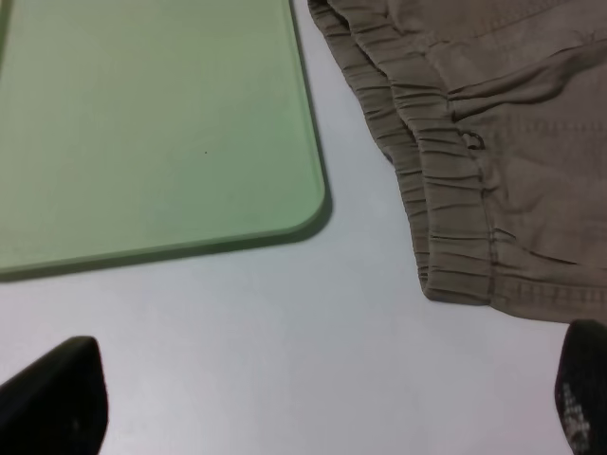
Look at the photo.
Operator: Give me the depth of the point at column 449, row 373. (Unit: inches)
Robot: 13.5 in
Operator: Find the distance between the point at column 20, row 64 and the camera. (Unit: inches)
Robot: 19.2 in
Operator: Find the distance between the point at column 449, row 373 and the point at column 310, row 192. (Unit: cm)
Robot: 15.1 cm
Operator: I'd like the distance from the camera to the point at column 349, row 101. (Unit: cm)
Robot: 45.8 cm
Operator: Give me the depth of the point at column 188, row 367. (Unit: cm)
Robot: 35.1 cm
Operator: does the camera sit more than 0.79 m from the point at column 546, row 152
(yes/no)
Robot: No
